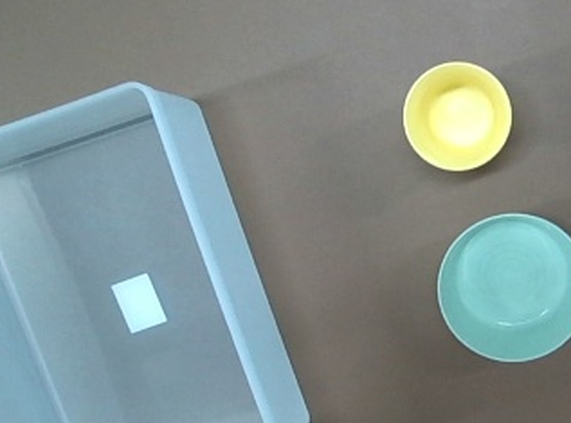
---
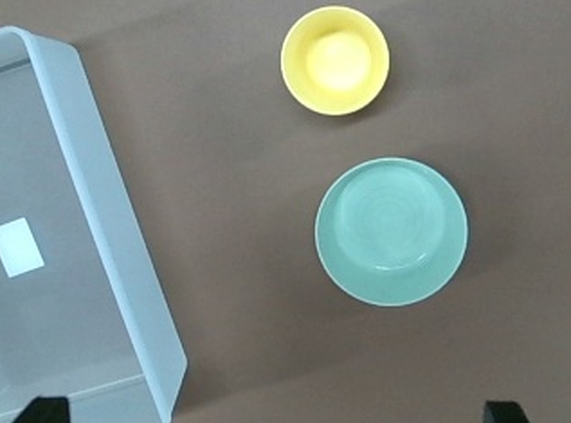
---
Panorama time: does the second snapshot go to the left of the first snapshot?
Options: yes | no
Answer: no
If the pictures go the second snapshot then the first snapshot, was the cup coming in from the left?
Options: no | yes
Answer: yes
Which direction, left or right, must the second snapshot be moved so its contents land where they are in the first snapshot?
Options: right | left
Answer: right
